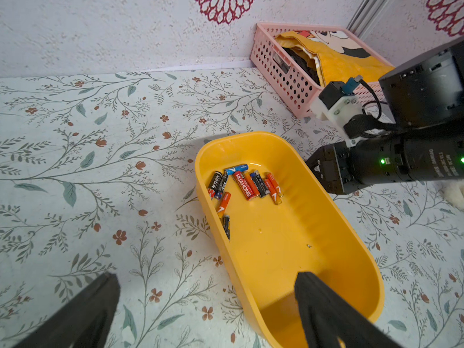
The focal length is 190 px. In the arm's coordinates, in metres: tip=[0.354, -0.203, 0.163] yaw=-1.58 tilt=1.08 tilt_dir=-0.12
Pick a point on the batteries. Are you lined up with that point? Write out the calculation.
Batteries: at (244, 186)
Spot straight below the gripper: (184, 301)
Offset right in the image ≈ 0.080 m
Offset up in the image ≈ 0.142 m
Image right, in the arm's axes = (cos(yaw), sin(yaw)) = (cos(-1.58), sin(-1.58)) = (-0.009, -1.000)
Image up, in the arm's axes = (-sin(yaw), cos(yaw)) = (1.000, -0.009)
Move = offset right × image right + offset up × image up = 0.080 × (-0.009, -1.000) + 0.142 × (1.000, -0.009) = (0.141, -0.081) m
Goal = tip + move = (0.354, -0.203) + (0.141, -0.081) = (0.495, -0.284) m
Length of the move = √(0.141² + (-0.081)²) = 0.163 m
Lined up (within 0.02 m)? 0.163 ≥ 0.02, so no
